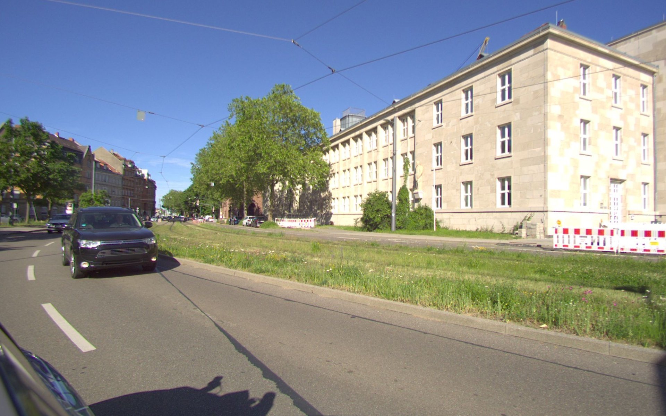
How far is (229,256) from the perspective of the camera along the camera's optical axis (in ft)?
32.0

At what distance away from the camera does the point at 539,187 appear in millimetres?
20905

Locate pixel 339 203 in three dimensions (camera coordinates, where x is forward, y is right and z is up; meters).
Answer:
(46.54, 1.51, 0.47)

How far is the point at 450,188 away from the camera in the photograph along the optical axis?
90.9 ft

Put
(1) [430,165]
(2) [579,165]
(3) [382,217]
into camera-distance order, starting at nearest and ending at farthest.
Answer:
(2) [579,165], (3) [382,217], (1) [430,165]

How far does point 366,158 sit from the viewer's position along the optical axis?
133ft

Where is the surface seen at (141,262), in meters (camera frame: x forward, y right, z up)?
(9.26, -4.99, -1.45)

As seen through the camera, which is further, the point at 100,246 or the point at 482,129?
the point at 482,129

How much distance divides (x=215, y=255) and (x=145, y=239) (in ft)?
6.30

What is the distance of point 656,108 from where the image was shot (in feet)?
83.6

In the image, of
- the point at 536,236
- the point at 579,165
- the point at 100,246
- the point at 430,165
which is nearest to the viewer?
the point at 100,246

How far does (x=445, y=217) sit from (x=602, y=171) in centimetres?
1047

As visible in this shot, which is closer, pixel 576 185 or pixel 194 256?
pixel 194 256

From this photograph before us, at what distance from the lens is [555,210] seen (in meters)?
20.5

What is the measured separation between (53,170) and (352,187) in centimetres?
3447

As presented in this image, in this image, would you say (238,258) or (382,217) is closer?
(238,258)

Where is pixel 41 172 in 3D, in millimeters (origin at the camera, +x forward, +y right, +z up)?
(39434, -32623, 3865)

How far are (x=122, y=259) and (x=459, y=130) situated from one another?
2497cm

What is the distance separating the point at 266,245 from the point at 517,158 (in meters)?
17.3

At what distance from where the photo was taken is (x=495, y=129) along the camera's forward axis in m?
24.0

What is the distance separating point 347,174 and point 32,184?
36469 millimetres

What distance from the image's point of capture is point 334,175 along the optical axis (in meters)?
49.1

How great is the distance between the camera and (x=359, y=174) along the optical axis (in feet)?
139
